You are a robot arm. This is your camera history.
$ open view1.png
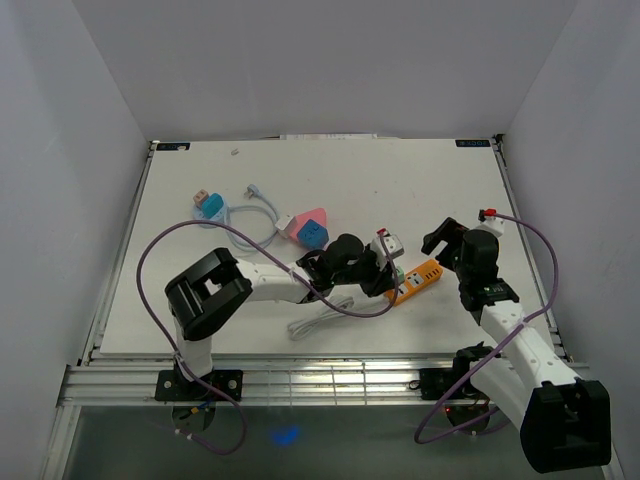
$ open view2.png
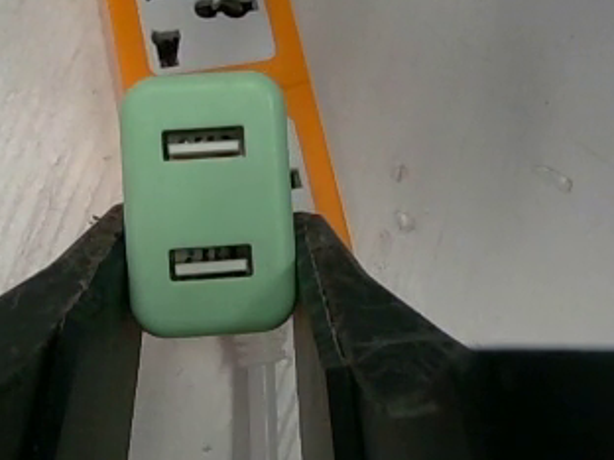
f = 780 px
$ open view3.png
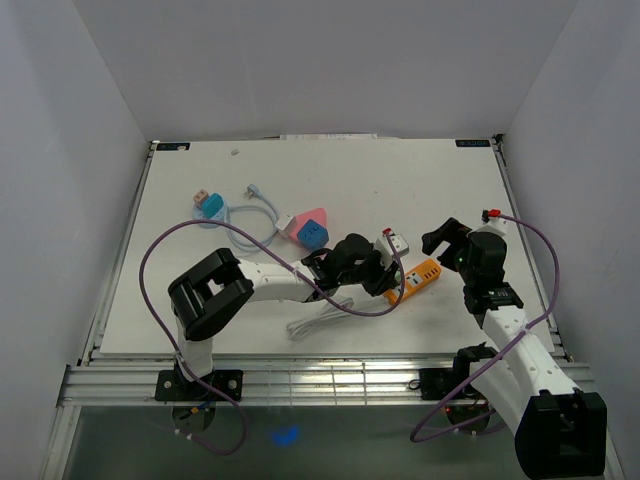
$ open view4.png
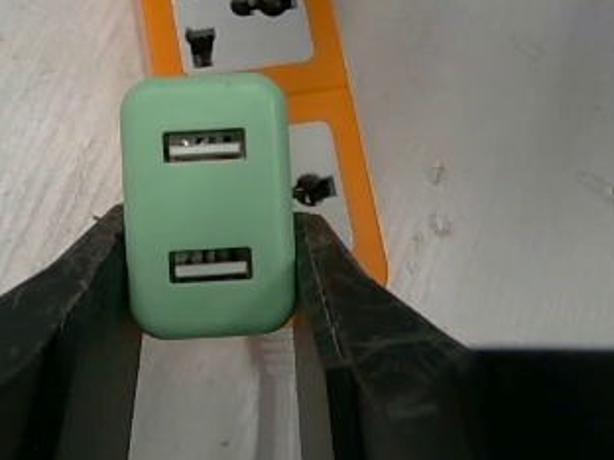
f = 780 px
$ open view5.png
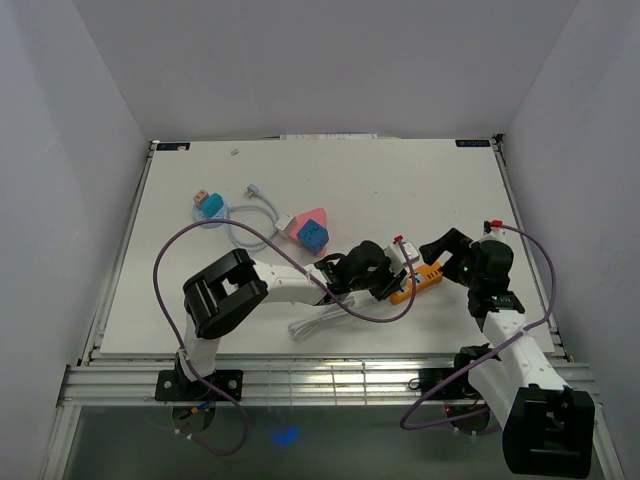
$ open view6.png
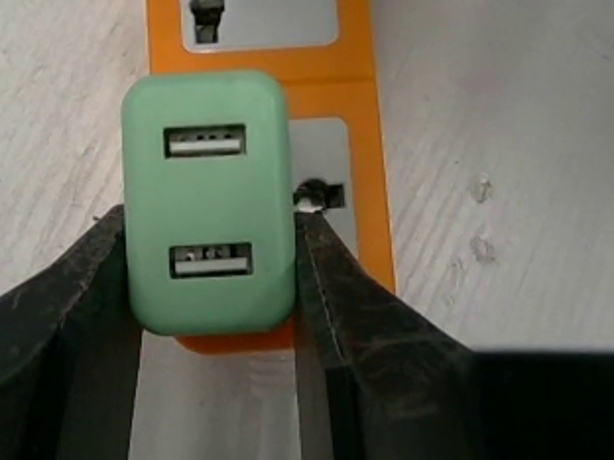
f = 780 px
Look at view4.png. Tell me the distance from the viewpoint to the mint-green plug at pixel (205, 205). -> It's about 11.6 centimeters away.
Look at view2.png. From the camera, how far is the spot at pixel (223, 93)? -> The camera is 11.6 centimeters from the spot at pixel (223, 93).
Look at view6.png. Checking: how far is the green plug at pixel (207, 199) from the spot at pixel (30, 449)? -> 4.8 centimeters or so.
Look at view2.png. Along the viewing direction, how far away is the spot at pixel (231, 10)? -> It's about 20.3 centimeters away.
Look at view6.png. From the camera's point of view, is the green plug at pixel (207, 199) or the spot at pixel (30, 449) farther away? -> It would be the green plug at pixel (207, 199).
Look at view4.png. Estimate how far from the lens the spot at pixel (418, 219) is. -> Looks like 22.9 centimeters.
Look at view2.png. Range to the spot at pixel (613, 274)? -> Maybe 25.0 centimeters.
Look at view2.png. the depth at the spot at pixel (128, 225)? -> Around 11.5 centimeters.
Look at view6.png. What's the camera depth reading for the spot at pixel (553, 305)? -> Around 20.4 centimeters.
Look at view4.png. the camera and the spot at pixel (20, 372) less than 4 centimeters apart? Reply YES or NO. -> NO
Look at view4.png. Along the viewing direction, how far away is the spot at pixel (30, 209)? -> Depth: 20.5 centimeters.
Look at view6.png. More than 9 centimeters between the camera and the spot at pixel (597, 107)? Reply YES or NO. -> YES
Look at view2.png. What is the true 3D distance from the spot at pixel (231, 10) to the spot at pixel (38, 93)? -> It comes to 6.1 centimeters.
